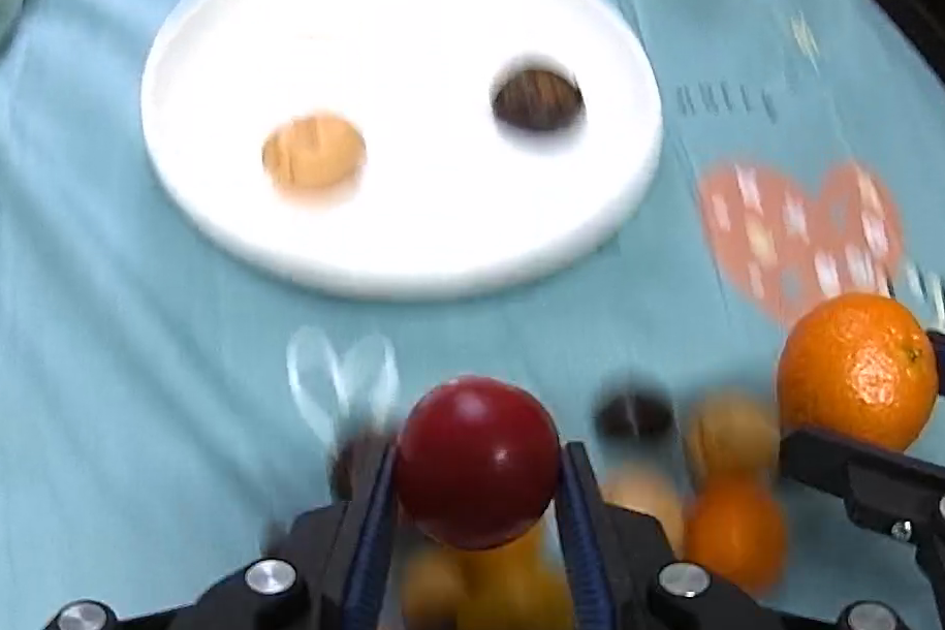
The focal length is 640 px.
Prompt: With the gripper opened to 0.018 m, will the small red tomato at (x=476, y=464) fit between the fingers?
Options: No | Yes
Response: No

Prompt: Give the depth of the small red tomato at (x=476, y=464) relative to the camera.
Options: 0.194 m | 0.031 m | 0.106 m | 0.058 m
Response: 0.106 m

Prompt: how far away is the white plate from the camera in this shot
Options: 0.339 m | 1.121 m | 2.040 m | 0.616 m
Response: 0.339 m

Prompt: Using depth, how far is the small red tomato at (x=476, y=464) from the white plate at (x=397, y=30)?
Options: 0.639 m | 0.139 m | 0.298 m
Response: 0.298 m

